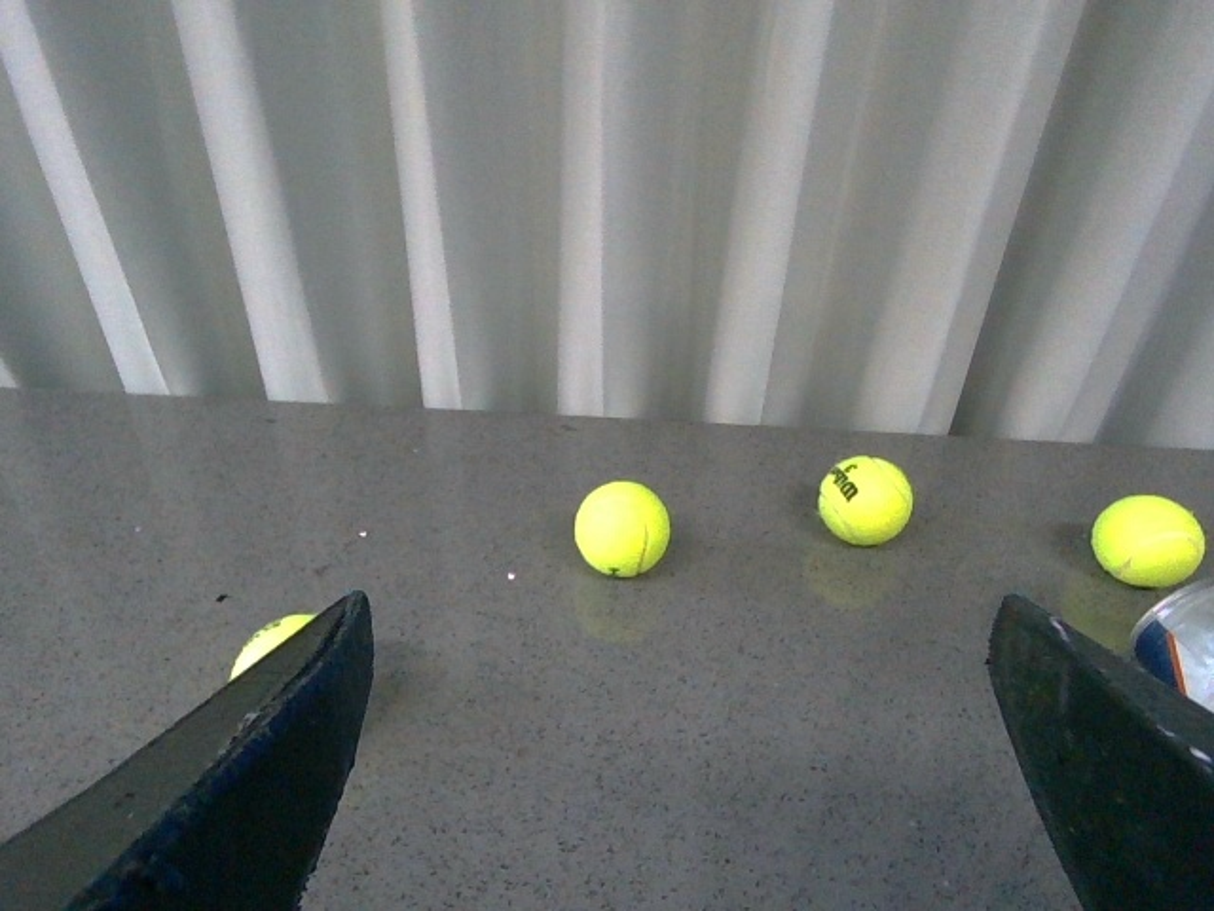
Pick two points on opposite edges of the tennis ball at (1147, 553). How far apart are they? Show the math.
Actual size: about 6.6 cm
Opposite edges: (1147, 496), (1147, 587)
Size in the image = 587 - 496 = 91 px
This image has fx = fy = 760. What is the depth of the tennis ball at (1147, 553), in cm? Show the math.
Depth = focal length * actual size / size in the image = 760 * 6.6 / 91 = 55.1 cm
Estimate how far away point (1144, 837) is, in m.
0.074
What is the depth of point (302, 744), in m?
0.080
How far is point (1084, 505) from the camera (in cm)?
66.2
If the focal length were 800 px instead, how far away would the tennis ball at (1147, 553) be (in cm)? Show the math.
Depth = focal length * actual size / size in the image = 800 * 6.6 / 91 = 58.0 cm
